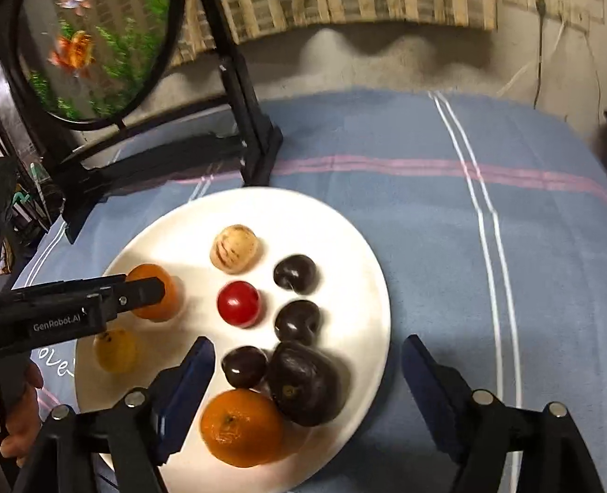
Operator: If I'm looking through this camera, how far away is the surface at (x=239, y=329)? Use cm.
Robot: 19.8
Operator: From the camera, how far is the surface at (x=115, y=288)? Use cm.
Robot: 14.6
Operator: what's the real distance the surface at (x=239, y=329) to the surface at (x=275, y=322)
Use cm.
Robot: 3.9
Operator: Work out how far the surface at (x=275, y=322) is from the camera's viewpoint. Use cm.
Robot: 17.6
